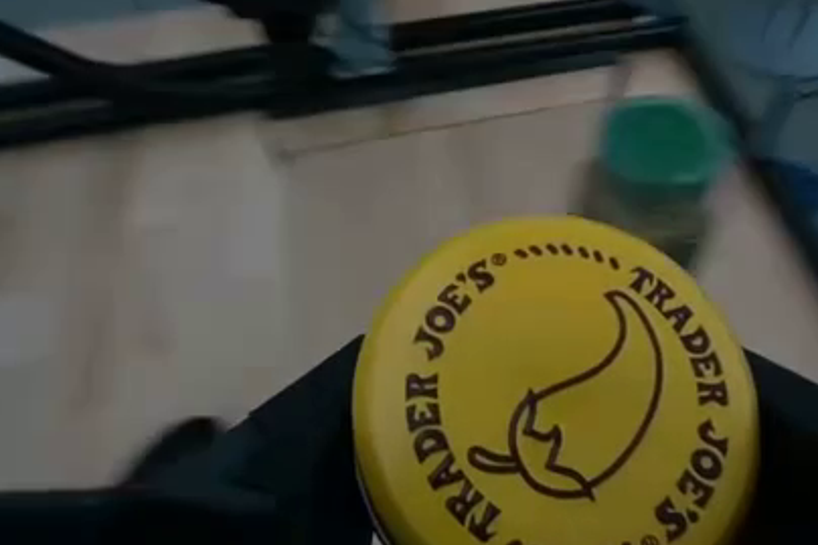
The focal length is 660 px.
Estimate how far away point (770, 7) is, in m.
1.940
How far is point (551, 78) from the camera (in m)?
0.637
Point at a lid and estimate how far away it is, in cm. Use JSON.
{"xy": [557, 400], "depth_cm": 7.9}
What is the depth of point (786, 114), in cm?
167.1
